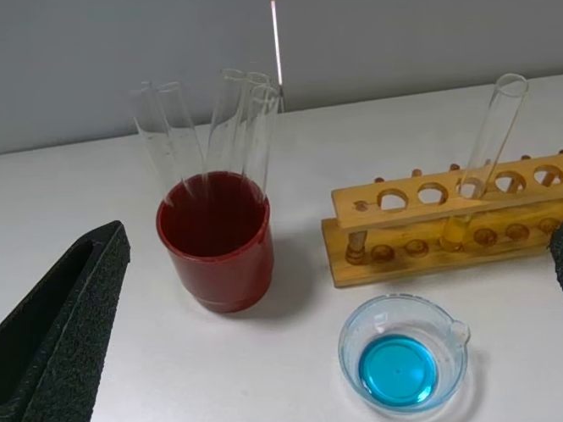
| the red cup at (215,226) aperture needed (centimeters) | 7.7 |
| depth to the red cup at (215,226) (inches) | 17.4 |
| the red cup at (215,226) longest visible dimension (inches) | 4.4 |
